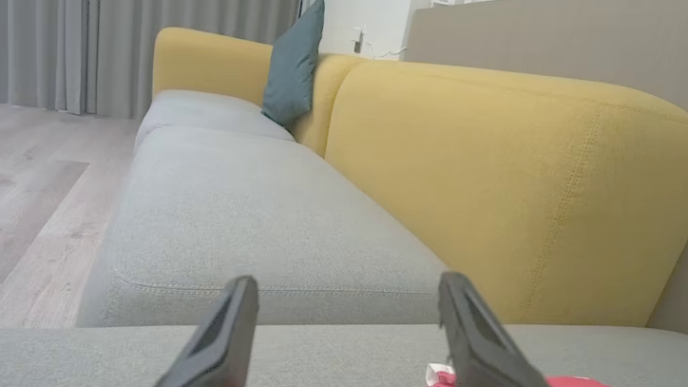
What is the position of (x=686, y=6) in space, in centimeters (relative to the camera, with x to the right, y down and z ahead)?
(61.0, -33.3, 84.6)

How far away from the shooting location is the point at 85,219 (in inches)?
60.21

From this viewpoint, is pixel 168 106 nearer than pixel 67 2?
Yes

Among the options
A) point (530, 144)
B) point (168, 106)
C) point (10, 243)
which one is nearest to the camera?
point (530, 144)

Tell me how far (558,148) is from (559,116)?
2.06 inches

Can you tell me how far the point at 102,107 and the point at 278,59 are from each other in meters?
1.933

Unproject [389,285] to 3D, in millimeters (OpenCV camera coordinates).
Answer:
(67, 135, 670)

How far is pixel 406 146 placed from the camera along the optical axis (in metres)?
1.090

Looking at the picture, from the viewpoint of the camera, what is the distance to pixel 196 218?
71.4 centimetres

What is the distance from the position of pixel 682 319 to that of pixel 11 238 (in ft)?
5.301

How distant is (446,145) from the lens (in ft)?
3.069

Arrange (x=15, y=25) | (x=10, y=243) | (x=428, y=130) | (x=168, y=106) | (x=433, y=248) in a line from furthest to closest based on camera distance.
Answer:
(x=15, y=25) → (x=168, y=106) → (x=10, y=243) → (x=428, y=130) → (x=433, y=248)

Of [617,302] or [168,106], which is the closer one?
[617,302]

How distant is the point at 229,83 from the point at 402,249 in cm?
221.3

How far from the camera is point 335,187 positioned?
111.6 centimetres

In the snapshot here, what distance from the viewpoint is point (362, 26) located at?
234.4 centimetres

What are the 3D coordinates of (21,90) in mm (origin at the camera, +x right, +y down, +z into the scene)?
(-2152, -685, 3155)

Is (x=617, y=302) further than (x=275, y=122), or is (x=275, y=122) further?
(x=275, y=122)

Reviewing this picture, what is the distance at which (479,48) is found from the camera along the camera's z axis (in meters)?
1.445

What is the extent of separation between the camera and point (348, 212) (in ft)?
2.964

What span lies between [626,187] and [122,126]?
10.151 feet

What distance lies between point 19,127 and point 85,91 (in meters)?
0.758

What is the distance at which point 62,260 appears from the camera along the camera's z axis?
1231mm
